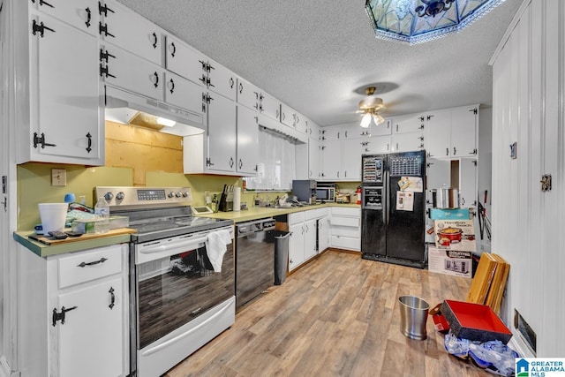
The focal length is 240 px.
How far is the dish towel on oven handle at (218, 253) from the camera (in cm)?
192.0
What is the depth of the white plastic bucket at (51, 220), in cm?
133.0
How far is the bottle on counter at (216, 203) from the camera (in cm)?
281.8
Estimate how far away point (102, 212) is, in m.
1.595
